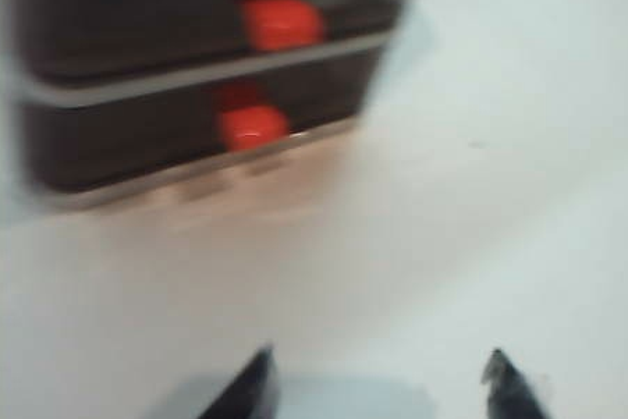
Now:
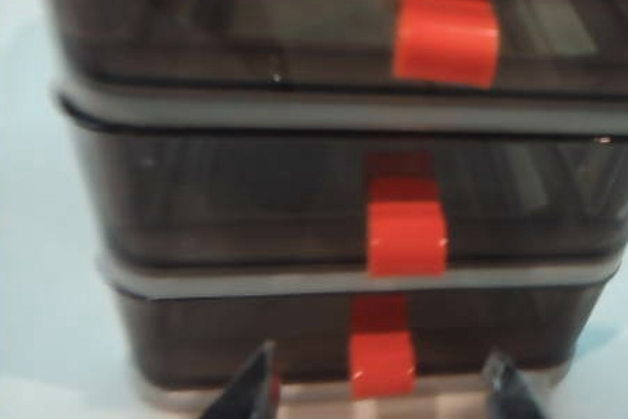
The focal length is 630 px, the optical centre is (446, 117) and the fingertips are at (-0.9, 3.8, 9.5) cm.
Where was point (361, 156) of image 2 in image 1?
out of view
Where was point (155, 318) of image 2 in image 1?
[70, 127]
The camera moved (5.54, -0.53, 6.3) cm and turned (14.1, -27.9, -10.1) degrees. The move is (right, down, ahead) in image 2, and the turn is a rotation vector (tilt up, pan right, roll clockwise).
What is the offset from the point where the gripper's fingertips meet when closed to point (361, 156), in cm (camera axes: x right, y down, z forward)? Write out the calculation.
Same point in image 1: out of view, so can't triangulate
Depth by eye ≈ 13.5 cm
Right of the camera = (x − centre x) × depth ÷ focal length = (361 − 446) × 13.5 ÷ 630 = -1.8 cm
Down from the camera = (y − centre y) × depth ÷ focal length = (156 − 117) × 13.5 ÷ 630 = 0.8 cm
Offset = (right, down, depth) − fingertips = (-1.8, 0.8, 13.5) − (-0.9, 3.8, 9.5) = (-0.9, -3.0, 4.0) cm
Would the fingertips close on that exact spot? no
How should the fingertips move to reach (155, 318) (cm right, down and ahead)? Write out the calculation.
Same point in image 1: (70, 127)
Lens distortion: small
With the camera's turn undone = (70, 127) rotated by (-14.1, 27.9, 10.1) degrees = (400, 241)
Shift in x = 400 − 155 = 245 px
Pixels from centre = 400 − 446 = -46 px
Depth = (focal length × move right − pixels from centre × move ahead) ÷ shift = (630 × 5.54 − (-46) × 6.3) ÷ 245 = (3490.2 − (-289.8)) ÷ 245 = 3780 ÷ 245 = 15.4 cm
Right of the camera = (x − centre x) × depth ÷ focal length = (155 − 446) × 15.4 ÷ 630 = -7.1 cm
Down from the camera = (y − centre y) × depth ÷ focal length = (318 − 117) × 15.4 ÷ 630 = 4.9 cm
Offset = (right, down, depth) − fingertips = (-7.1, 4.9, 15.4) − (-0.9, 3.8, 9.5) = (-6.2, 1.1, 5.9) cm
Would the fingertips close on that exact spot? no
